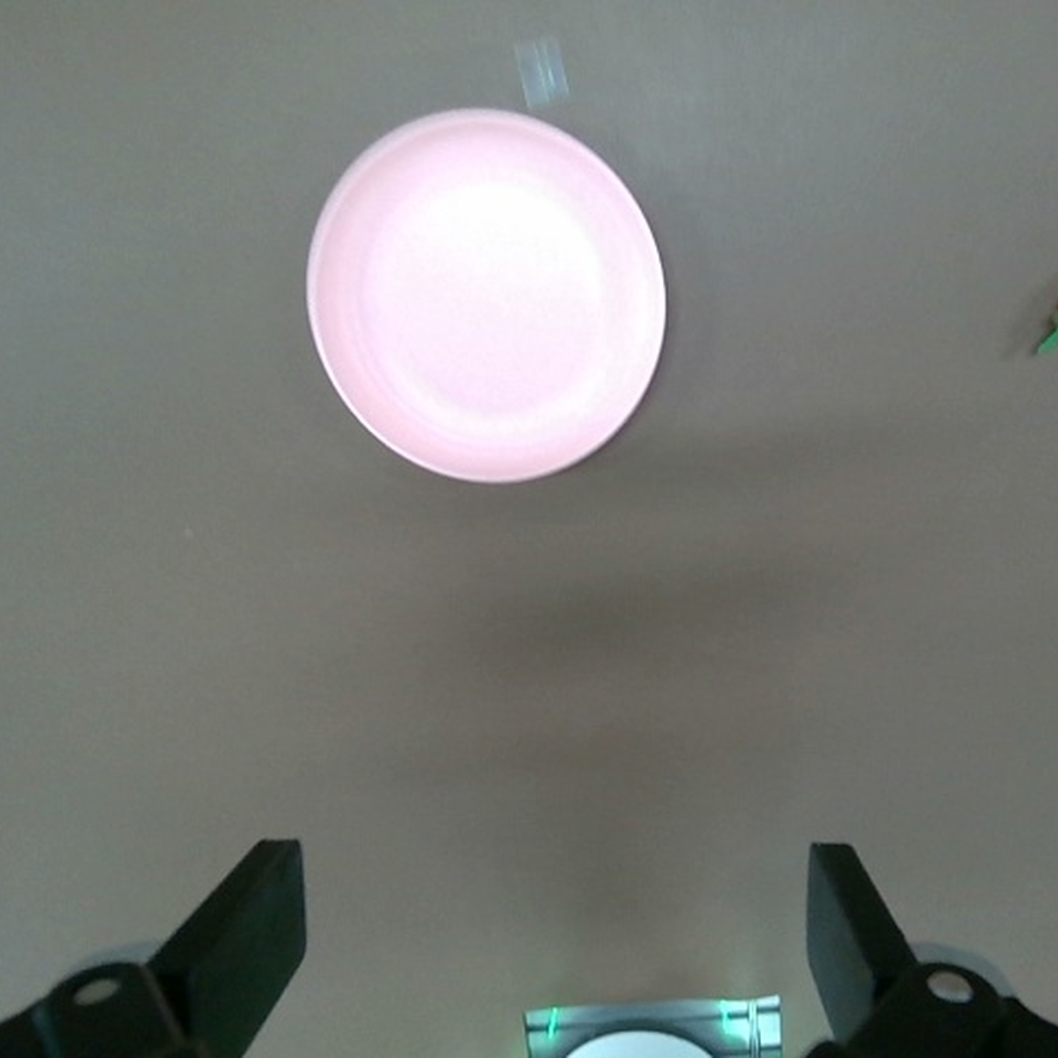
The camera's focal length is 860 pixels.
Edge to edge, the pink plate at <486, 281> spans 0.193 m.
The pink plate at <486, 281> appears at a camera distance of 0.478 m.
